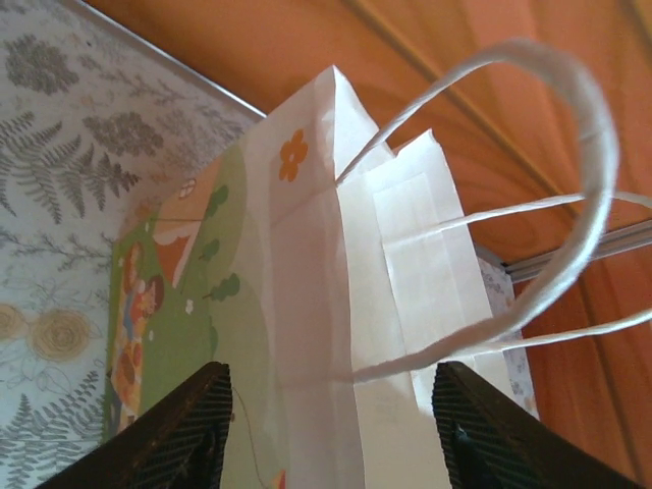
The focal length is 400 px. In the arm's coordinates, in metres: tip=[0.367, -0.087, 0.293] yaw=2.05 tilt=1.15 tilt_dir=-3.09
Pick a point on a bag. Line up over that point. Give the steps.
Bag: at (309, 262)
Where the gripper would land: (63, 438)
Offset right in the image ≈ 0.025 m
Offset up in the image ≈ 0.056 m
Image right, in the arm's axes = (cos(yaw), sin(yaw)) = (cos(2.05), sin(2.05)) = (-0.461, 0.887)
Image up, in the arm's axes = (-sin(yaw), cos(yaw)) = (-0.887, -0.461)
Move = offset right × image right + offset up × image up = 0.025 × (-0.461, 0.887) + 0.056 × (-0.887, -0.461) = (-0.061, -0.004) m
New position = tip + move = (0.367, -0.087) + (-0.061, -0.004) = (0.306, -0.091) m
Distance to move = √((-0.061)² + (-0.004)²) = 0.061 m
Already lined up (within 0.02 m)? 0.061 ≥ 0.02, so no
